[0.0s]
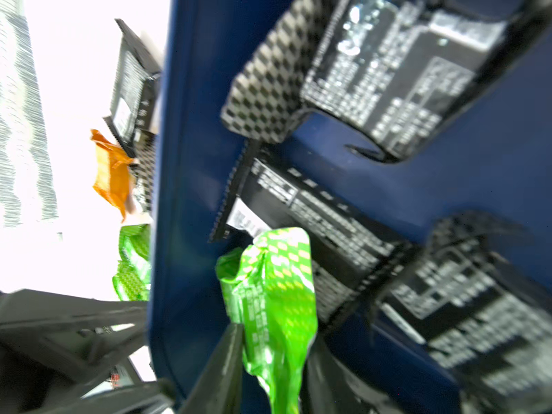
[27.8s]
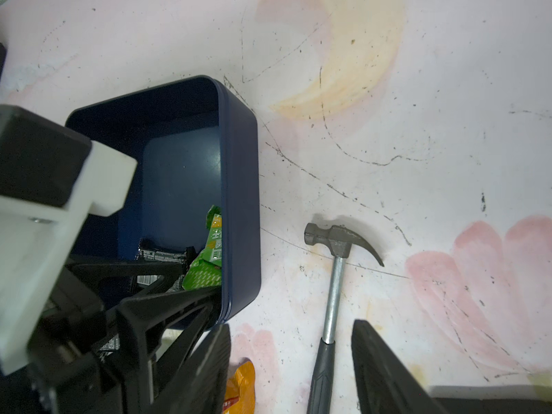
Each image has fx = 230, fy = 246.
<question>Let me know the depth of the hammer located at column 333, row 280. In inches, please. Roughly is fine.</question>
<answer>7 inches</answer>
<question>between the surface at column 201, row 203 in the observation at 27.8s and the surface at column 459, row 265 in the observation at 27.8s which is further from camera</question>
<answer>the surface at column 201, row 203 in the observation at 27.8s</answer>
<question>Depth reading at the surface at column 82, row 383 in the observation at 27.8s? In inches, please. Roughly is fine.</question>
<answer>4 inches</answer>
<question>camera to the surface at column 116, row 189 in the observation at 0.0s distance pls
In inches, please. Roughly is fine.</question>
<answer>9 inches</answer>
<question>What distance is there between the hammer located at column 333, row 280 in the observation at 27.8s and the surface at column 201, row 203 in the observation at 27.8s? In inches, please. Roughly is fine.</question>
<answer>6 inches</answer>
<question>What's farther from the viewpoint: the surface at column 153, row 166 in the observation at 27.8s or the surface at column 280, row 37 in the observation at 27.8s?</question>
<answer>the surface at column 153, row 166 in the observation at 27.8s</answer>
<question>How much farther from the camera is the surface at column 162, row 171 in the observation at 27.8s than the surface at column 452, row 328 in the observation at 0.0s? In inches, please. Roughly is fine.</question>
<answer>8 inches</answer>
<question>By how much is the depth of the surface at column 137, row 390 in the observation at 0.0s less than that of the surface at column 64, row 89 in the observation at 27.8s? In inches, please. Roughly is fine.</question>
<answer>10 inches</answer>
